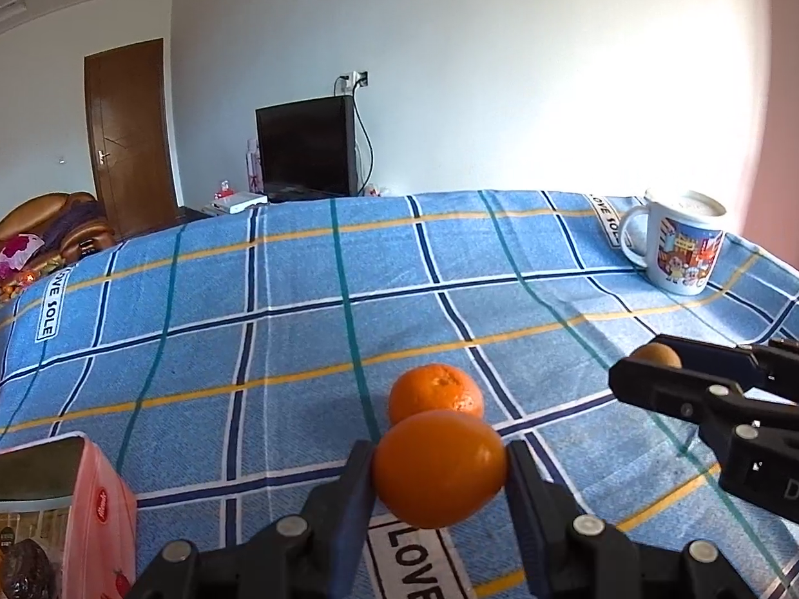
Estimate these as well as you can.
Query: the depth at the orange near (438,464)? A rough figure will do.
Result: Approximately 10 centimeters
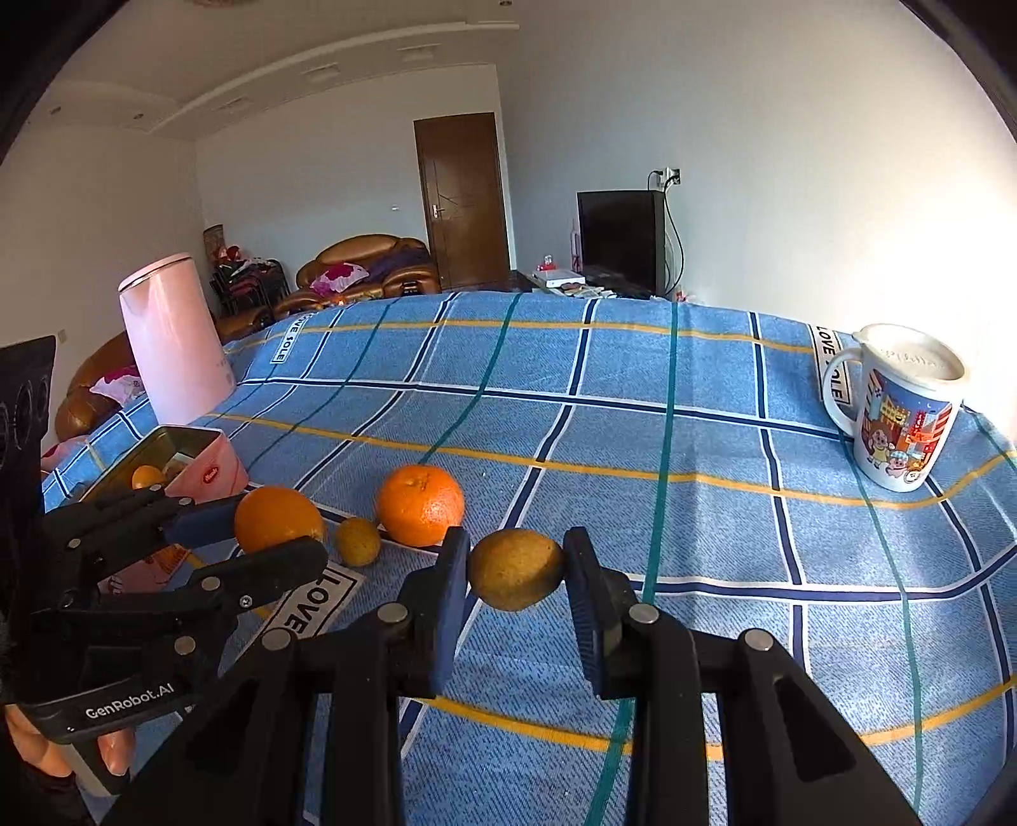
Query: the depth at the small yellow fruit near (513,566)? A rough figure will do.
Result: Approximately 10 centimeters
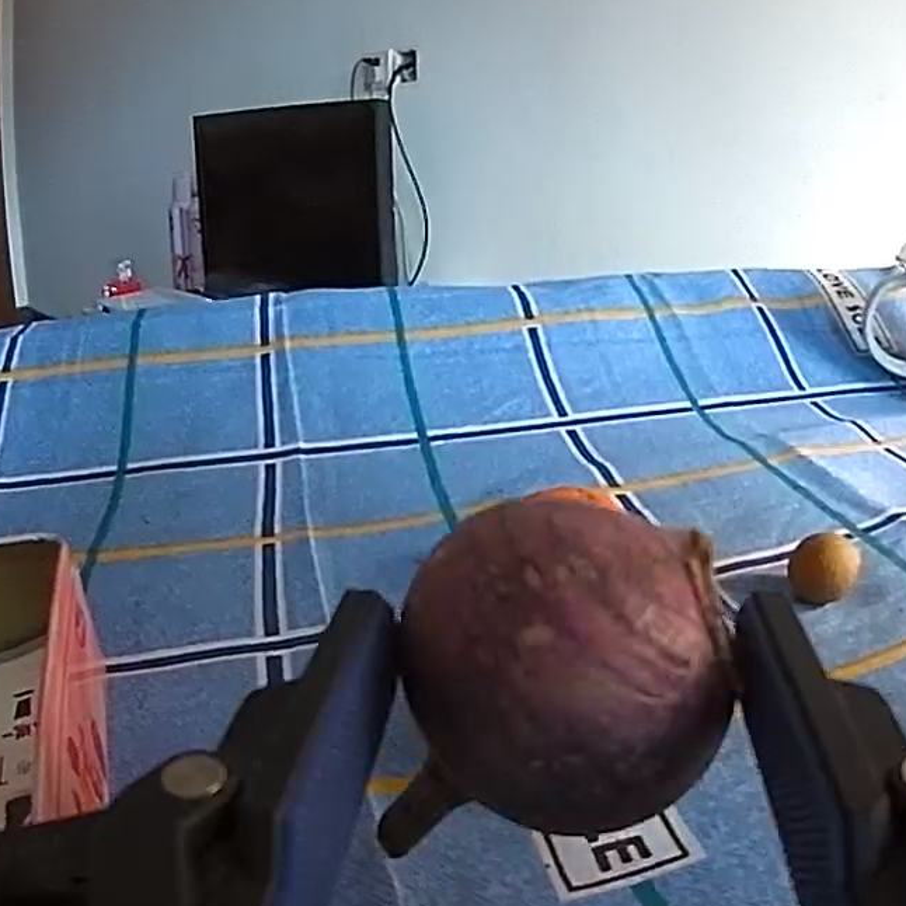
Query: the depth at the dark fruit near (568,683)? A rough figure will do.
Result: Approximately 10 centimeters
